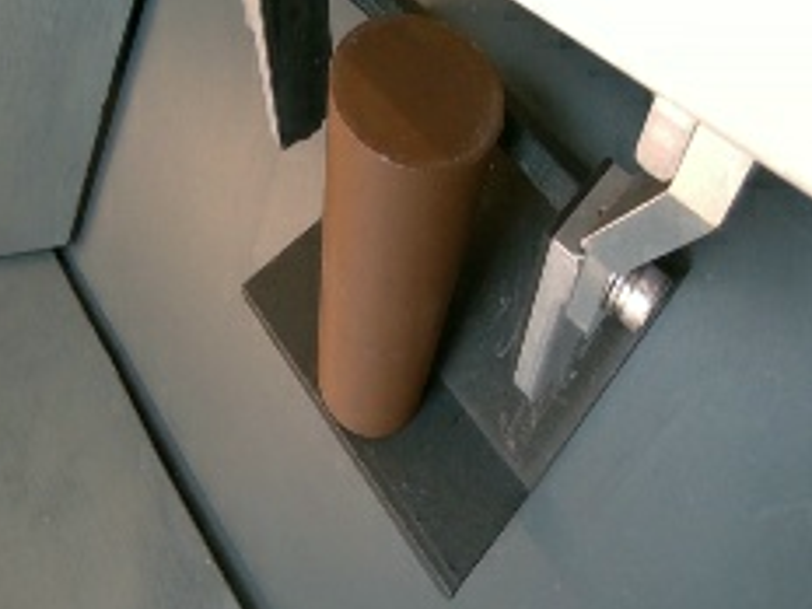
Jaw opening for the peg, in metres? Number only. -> 0.037
